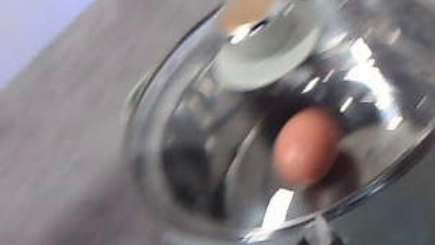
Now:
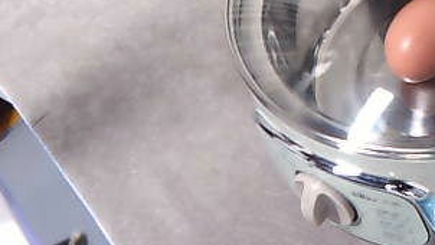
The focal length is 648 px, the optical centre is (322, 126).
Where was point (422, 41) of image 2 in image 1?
[305, 147]
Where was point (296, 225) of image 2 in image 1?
out of view
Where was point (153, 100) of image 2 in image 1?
out of view
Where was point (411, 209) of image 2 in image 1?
out of view
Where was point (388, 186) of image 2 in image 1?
out of view
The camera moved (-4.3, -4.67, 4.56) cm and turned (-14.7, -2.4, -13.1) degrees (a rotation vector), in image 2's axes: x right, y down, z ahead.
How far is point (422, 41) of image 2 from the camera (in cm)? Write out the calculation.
Same point in image 1: (305, 147)
Lens distortion: small
Corrected for the turn = (305, 147) rotated by (14.7, 2.4, 13.1) degrees = (347, -22)
Parallax in x = 347 − 422 = -75 px
Pixels from centre = 347 − 322 = 25 px
Depth = (focal length × move right − pixels from centre × move ahead) / parallax = (648 × (-4.3) − 25 × 4.56) / (-75) = (-2786.4 − 114) / (-75) = -2900.4 / (-75) = 38.7 cm
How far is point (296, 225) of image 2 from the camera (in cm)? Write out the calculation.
Same point in image 1: out of view, so can't triangulate
Estimated depth ≈ 44.3 cm
